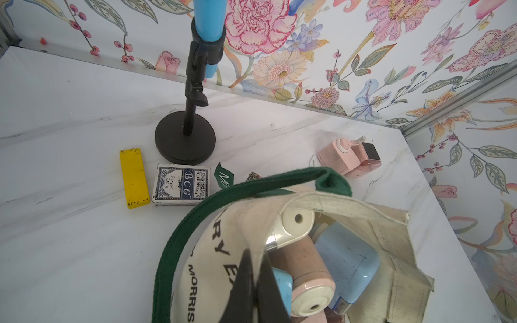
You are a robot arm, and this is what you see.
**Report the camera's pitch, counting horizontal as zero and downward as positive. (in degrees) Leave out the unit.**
55

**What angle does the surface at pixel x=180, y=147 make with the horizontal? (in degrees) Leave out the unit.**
6

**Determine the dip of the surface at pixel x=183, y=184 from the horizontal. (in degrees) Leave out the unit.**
1

